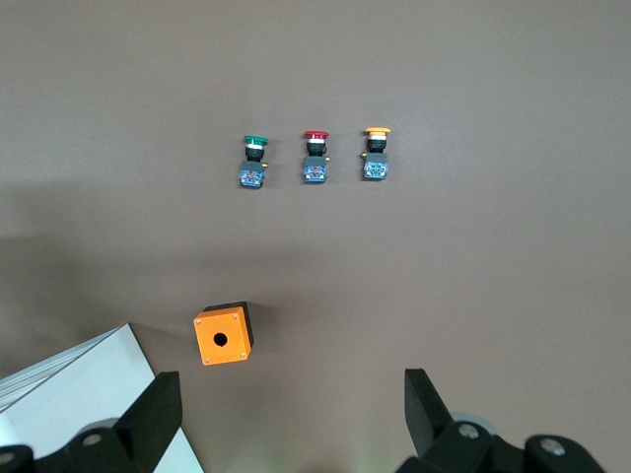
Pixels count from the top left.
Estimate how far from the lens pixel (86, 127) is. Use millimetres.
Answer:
614
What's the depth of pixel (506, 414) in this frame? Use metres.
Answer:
0.664
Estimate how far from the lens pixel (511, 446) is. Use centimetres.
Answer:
10.6
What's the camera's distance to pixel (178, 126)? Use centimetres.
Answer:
61.0
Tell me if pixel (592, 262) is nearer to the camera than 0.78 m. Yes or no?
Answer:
Yes.
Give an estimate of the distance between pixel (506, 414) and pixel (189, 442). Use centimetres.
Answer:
56.7
